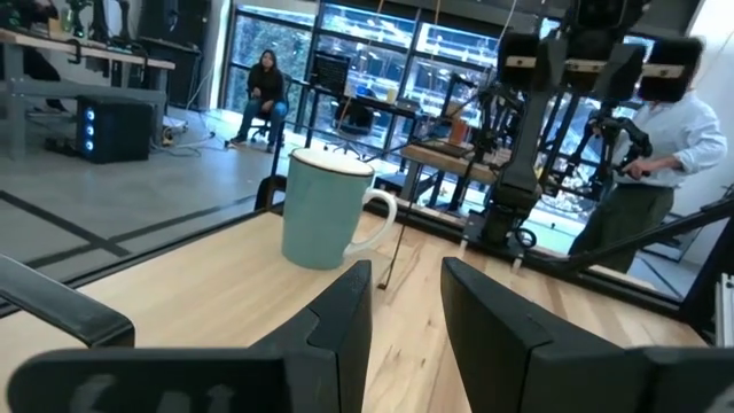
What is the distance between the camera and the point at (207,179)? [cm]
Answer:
About 303.8 centimetres from the camera.
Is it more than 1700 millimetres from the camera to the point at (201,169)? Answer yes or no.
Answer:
yes
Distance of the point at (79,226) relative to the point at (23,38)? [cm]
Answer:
Roughly 126.1 centimetres in a straight line.
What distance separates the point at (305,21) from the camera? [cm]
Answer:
449.8 centimetres, roughly.
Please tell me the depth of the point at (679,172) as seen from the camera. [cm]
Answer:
I'd say 183.0 centimetres.
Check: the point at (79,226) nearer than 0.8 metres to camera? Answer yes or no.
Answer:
no
